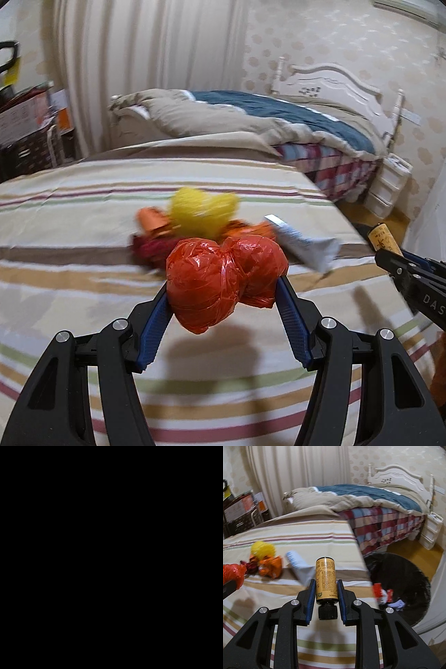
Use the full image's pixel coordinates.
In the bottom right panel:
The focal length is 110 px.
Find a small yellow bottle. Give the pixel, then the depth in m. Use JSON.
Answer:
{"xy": [326, 580], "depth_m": 0.106}

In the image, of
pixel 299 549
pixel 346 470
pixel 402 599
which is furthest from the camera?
pixel 346 470

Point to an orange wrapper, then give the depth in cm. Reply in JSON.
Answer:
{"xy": [270, 567], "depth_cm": 18.6}

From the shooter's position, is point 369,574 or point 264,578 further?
point 369,574

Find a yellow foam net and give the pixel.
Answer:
(263, 549)

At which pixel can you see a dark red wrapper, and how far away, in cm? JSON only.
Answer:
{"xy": [250, 566], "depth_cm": 20.0}

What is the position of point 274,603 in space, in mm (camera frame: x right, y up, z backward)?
(-106, -84, -154)

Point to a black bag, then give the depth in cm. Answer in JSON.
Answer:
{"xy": [404, 583], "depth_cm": 33.5}

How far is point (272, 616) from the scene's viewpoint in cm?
5.9

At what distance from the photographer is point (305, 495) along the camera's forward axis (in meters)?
0.672

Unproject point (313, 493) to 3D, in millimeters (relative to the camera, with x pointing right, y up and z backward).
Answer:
(-151, 475, -674)

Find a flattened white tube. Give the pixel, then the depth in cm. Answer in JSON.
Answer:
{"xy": [301, 567], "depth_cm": 18.3}

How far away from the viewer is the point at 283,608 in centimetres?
6.4

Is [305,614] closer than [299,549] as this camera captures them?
Yes

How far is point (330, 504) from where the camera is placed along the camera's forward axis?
0.479m

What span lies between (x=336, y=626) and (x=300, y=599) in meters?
0.088

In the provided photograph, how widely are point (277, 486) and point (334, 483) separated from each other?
122.1 centimetres

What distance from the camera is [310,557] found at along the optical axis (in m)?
0.241

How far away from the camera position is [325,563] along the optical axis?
0.120m

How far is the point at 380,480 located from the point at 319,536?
2465 mm

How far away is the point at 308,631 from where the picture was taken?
0.405ft

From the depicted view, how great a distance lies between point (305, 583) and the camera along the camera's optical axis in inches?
7.46

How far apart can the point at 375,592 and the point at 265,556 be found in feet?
1.079
